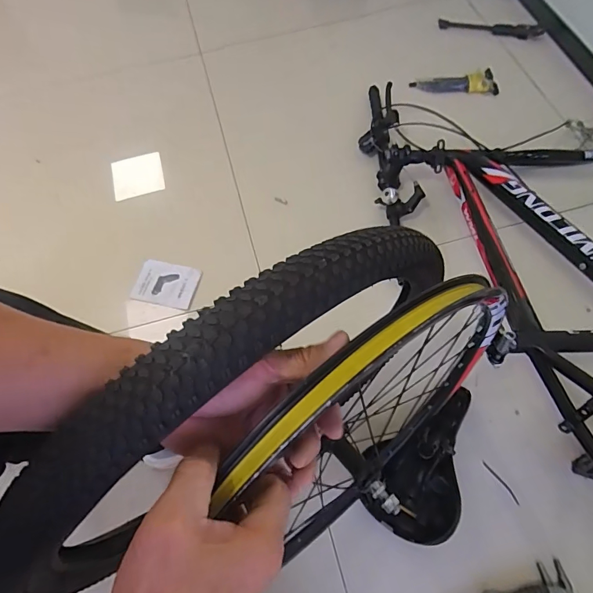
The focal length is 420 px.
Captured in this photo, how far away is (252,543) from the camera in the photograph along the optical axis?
235 millimetres

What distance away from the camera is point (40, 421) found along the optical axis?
0.272 meters

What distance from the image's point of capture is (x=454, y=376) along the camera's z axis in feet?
1.868

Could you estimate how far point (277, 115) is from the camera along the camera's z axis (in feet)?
4.477

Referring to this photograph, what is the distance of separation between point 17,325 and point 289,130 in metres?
1.280

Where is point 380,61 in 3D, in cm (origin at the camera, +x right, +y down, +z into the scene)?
(23.0, -64.4, 115.5)

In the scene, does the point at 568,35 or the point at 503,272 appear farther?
the point at 568,35

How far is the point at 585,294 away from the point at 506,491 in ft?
1.273

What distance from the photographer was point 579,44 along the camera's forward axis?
101.7 centimetres

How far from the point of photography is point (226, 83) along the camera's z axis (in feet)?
4.237

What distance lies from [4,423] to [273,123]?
1.304m

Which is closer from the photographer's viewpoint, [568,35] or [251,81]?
[568,35]

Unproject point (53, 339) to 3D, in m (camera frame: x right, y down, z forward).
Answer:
(-0.155, 0.028, 0.269)

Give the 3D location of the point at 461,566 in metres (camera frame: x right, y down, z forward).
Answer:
(0.240, 0.393, 0.613)

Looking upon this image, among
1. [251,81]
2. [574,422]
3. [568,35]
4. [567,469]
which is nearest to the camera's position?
[574,422]

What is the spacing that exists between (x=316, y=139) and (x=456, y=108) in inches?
19.19

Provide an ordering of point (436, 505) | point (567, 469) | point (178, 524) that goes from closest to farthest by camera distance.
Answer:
point (178, 524) → point (436, 505) → point (567, 469)

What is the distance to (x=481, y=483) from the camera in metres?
0.669

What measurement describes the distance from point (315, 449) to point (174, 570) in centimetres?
10.2

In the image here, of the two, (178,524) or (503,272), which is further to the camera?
(503,272)

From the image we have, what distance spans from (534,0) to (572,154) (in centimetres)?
53.6

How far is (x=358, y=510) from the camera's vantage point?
63.7 centimetres

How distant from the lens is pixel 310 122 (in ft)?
4.492
